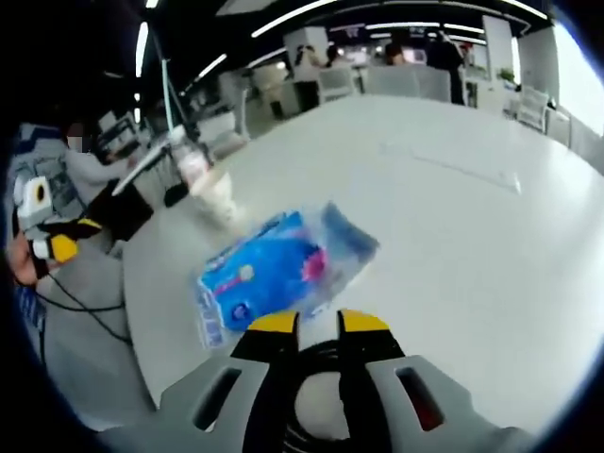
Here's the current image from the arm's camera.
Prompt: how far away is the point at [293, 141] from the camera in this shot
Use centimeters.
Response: Roughly 51.6 centimeters

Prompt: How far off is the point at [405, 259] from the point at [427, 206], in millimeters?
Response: Roughly 92 millimeters

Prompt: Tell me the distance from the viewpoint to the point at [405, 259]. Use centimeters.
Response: Roughly 19.2 centimeters

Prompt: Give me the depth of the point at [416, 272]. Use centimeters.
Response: Roughly 17.8 centimeters

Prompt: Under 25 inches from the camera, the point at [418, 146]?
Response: Yes

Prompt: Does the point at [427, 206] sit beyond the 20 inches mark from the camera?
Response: No

